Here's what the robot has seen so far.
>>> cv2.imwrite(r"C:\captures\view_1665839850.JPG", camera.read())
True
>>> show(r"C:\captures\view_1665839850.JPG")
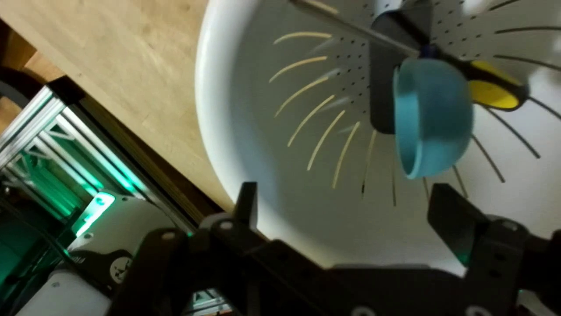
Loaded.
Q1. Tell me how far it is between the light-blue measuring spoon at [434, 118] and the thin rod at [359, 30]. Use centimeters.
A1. 9.3 centimetres.

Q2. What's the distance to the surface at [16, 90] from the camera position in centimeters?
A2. 47.7 centimetres.

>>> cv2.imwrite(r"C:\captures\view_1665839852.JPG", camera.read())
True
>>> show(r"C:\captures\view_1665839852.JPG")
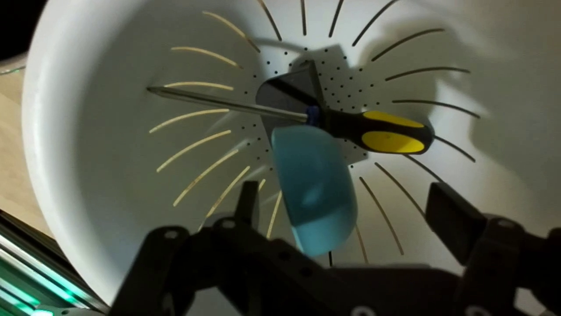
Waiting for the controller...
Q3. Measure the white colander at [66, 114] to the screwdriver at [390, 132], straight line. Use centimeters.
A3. 18.3 centimetres.

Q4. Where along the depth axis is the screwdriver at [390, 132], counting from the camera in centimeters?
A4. 21.5 centimetres.

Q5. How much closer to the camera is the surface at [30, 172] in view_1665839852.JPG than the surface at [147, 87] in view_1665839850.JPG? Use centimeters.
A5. 23.1 centimetres.

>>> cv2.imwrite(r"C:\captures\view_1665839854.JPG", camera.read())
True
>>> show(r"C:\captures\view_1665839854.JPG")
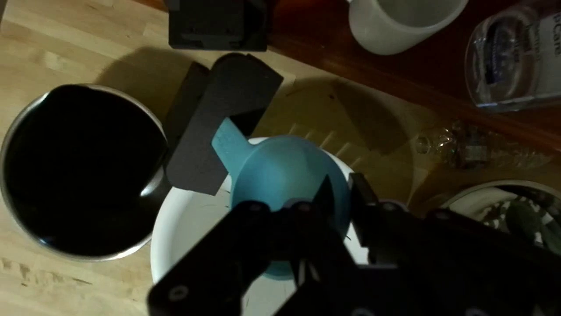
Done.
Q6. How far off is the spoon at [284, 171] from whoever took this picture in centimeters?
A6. 15.3 centimetres.

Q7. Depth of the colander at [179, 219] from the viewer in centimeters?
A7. 37.7 centimetres.

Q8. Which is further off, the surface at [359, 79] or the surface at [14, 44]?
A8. The surface at [14, 44].

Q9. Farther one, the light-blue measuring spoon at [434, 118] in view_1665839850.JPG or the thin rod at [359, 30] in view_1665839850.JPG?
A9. The thin rod.

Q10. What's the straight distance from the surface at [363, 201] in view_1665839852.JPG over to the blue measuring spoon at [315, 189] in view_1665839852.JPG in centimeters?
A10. 15.6 centimetres.

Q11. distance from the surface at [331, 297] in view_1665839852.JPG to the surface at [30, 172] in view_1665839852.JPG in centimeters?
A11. 15.2 centimetres.

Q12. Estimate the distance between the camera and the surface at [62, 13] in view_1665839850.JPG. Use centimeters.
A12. 35.0 centimetres.

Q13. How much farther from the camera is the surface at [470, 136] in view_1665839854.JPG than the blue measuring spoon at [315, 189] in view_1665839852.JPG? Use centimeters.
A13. 33.0 centimetres.

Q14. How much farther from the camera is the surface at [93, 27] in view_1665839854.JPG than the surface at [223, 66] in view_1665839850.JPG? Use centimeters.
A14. 32.2 centimetres.

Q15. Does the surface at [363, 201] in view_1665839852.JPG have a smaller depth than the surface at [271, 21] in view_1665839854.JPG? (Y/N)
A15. Y.

